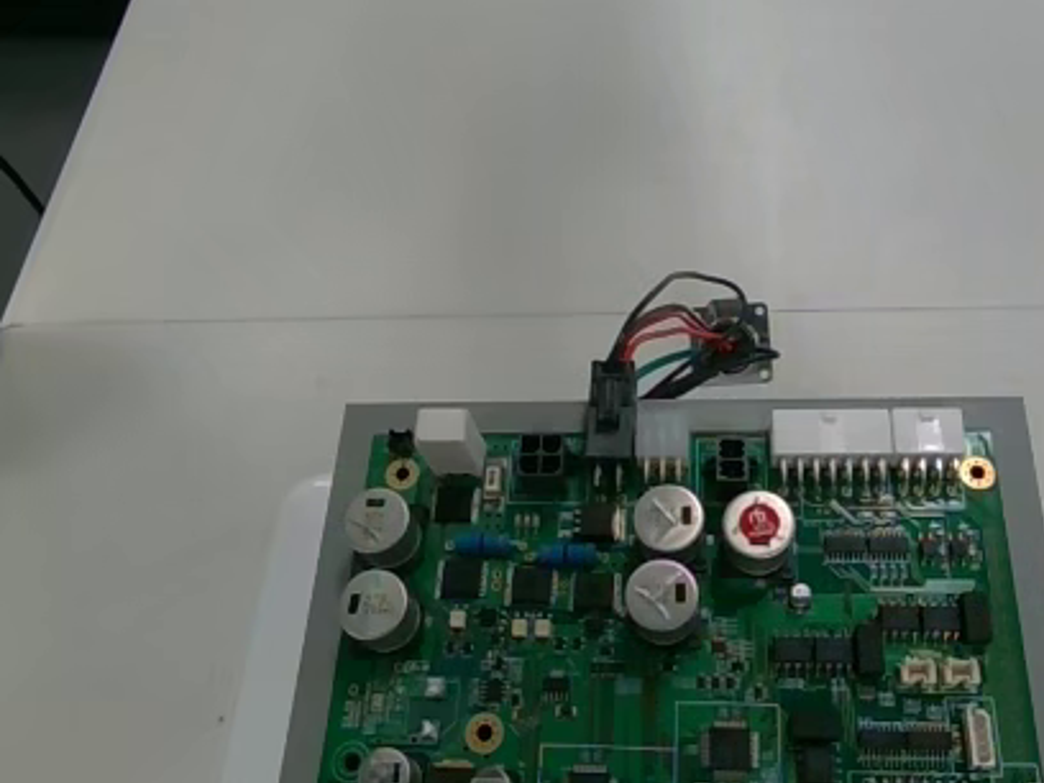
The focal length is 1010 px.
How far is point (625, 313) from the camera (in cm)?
47.7
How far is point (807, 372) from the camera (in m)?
0.449
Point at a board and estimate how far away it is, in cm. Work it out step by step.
Position in the image: (855, 774)
Endpoints: (333, 701), (1035, 738)
Size in pixels = sqrt((1035 - 333)^2 + (738 - 701)^2) = 703 px
Real size ≈ 17.4 cm
Distance = focal length * real size / size in pixels = 1010 * 17.4 / 703 = 25.0 cm
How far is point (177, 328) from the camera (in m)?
0.502
